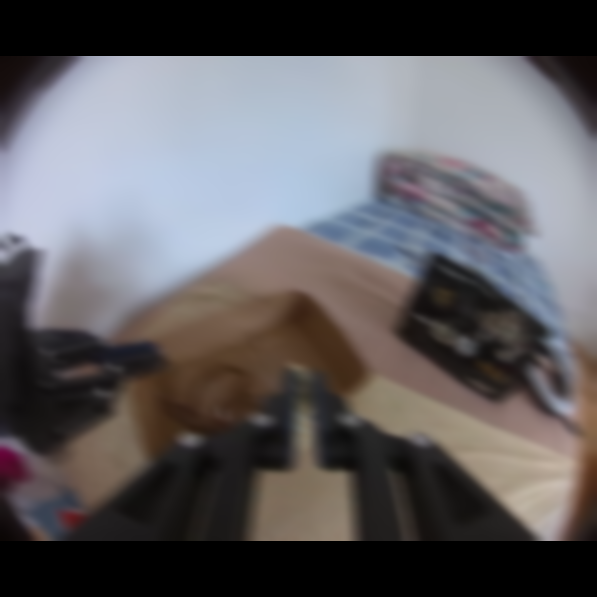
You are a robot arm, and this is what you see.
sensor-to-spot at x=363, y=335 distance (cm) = 35.7
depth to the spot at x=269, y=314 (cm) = 33.4
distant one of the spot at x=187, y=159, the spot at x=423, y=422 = spot at x=187, y=159
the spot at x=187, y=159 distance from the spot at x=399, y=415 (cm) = 53.0
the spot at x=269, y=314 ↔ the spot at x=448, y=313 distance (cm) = 26.3
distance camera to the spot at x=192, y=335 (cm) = 28.4
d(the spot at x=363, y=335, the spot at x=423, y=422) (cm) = 16.7
